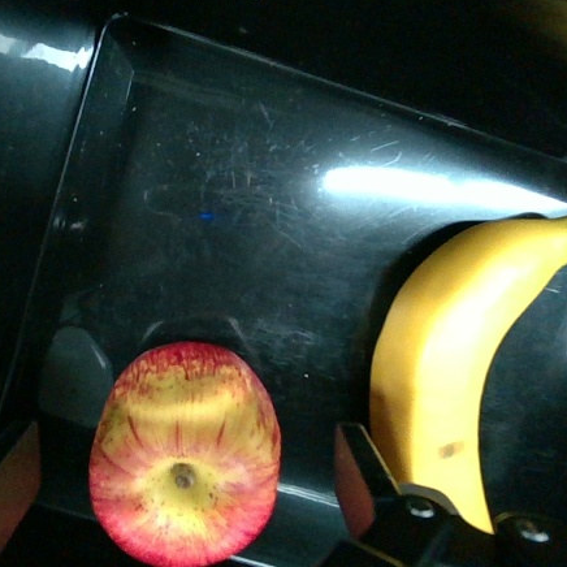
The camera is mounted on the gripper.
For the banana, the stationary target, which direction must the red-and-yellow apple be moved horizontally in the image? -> Right.
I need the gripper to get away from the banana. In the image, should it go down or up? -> Down.
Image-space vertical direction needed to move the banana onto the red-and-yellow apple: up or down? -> Down.
